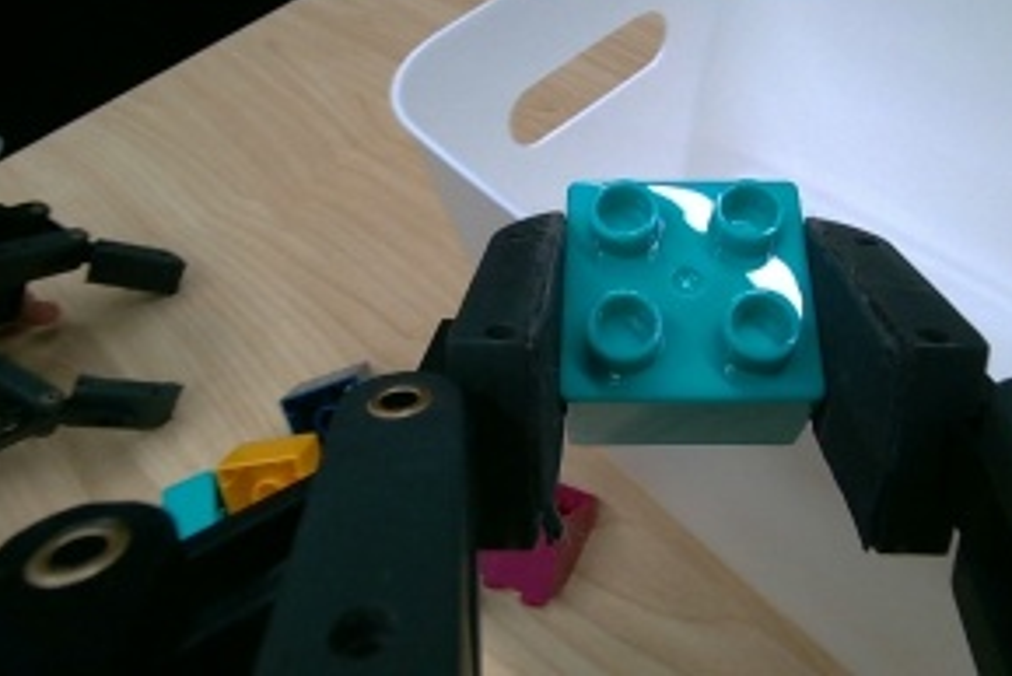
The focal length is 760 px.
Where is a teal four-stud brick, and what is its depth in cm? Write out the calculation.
Position in the image: (684, 309)
Edge pixels: (691, 183), (691, 443)
Span in the image = 443 − 183 = 260 px
Actual span ≈ 3.8 cm
Distance from the camera = focal length × actual span ÷ span in the image = 760 × 3.8 ÷ 260 = 11.1 cm
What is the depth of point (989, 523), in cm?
7.1
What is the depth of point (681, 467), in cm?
21.9
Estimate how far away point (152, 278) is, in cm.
37.8
